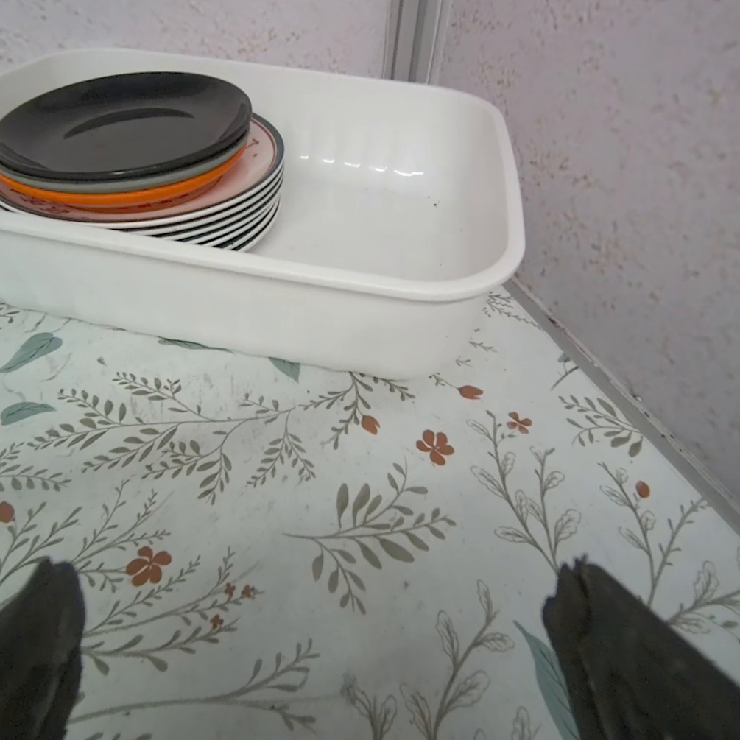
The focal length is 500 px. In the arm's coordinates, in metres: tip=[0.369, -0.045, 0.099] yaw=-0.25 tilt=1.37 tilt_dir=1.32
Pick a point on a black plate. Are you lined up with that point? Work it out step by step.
Black plate: pixel (144, 122)
Spot straight below the gripper: (317, 735)
Error right in the picture ≈ -0.116 m
Error up in the picture ≈ 0.279 m
Picture right, in the arm's axes = (cos(yaw), sin(yaw)) = (cos(-0.25), sin(-0.25)) = (0.969, -0.247)
Picture up, in the arm's axes = (-sin(yaw), cos(yaw)) = (0.247, 0.969)
Move = error right × picture right + error up × picture up = -0.116 × (0.969, -0.247) + 0.279 × (0.247, 0.969) = (-0.043, 0.299) m
Goal = tip + move = (0.369, -0.045) + (-0.043, 0.299) = (0.326, 0.254) m
Length of the move = √((-0.043)² + 0.299²) = 0.302 m
Lined up (within 0.02 m)? 0.302 ≥ 0.02, so no
